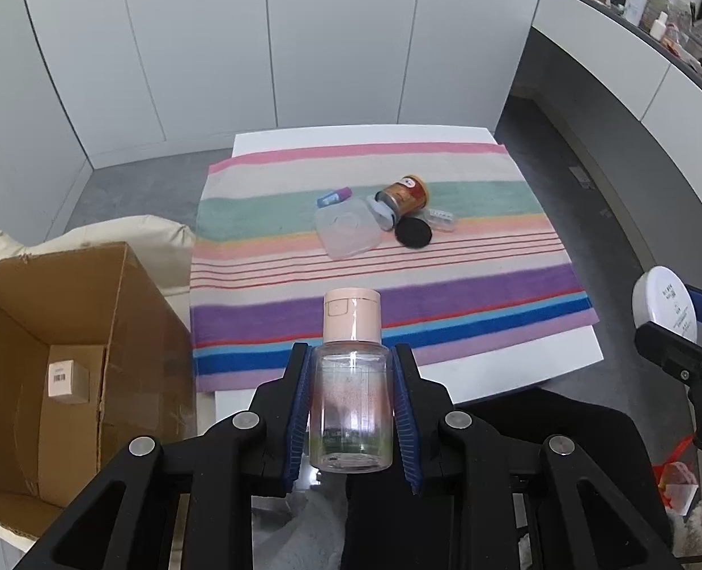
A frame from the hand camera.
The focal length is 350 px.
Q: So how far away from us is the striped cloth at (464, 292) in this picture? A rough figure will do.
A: 47 centimeters
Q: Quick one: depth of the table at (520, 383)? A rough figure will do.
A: 40 centimeters
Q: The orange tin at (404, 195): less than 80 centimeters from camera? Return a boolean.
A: true
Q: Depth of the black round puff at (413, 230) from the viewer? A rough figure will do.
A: 51 centimeters
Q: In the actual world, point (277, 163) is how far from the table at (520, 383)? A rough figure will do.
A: 52 centimeters
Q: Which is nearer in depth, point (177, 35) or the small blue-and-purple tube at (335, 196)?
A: the small blue-and-purple tube at (335, 196)
